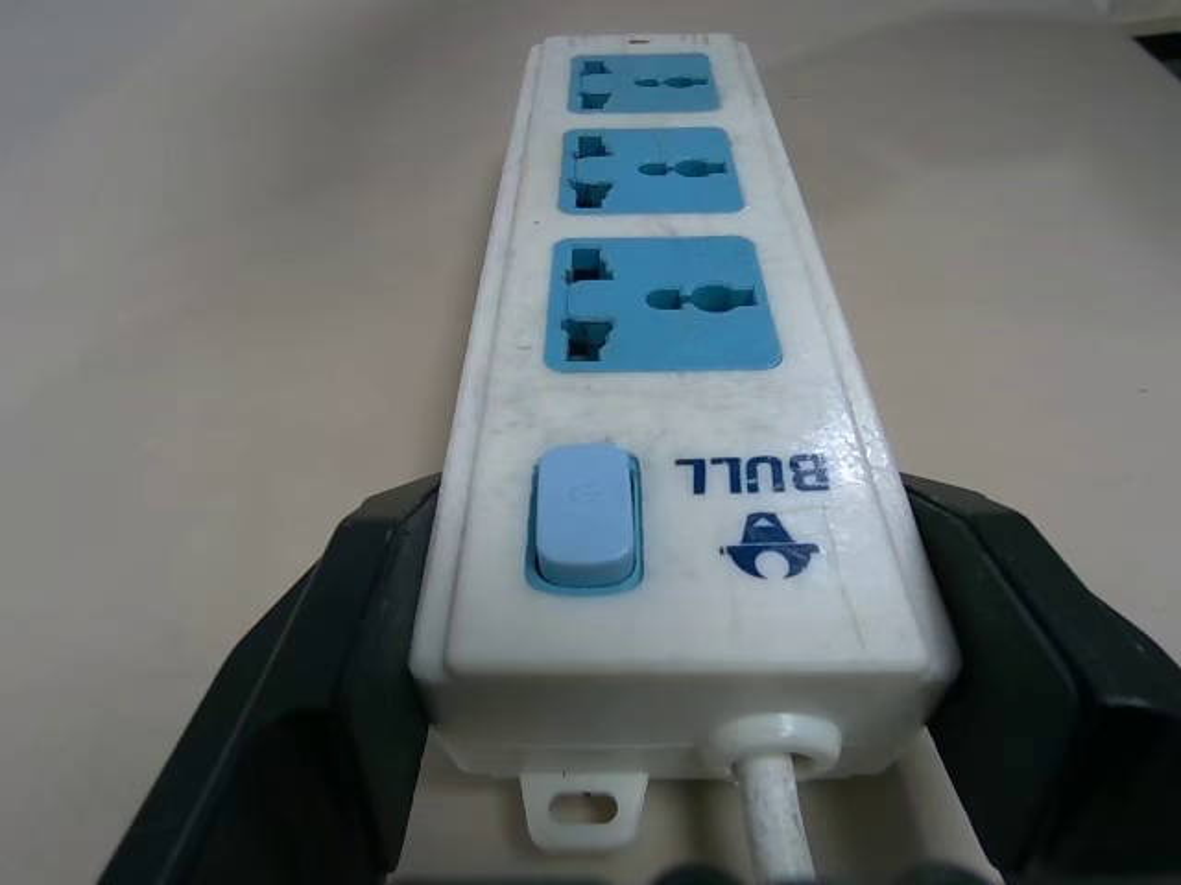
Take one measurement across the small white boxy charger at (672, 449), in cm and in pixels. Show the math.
Actual size ≈ 5.5 cm
Edge pixels: (457, 410), (903, 491)
Apparent size = √((903 − 457)² + (491 − 410)²) = 453 px
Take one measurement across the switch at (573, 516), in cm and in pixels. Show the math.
Actual size ≈ 1.0 cm
Edge pixels: (536, 516), (633, 516)
Apparent size = 633 − 536 = 97 px
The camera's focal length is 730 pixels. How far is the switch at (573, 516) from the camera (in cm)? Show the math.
Distance from the camera = focal length × actual size / apparent size = 730 × 1.0 / 97 = 7.5 cm
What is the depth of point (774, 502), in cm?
8.1
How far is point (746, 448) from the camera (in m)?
0.09
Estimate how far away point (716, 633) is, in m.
0.07
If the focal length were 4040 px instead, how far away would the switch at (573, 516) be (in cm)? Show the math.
Distance from the camera = focal length × actual size / apparent size = 4040 × 1.0 / 97 = 41.6 cm
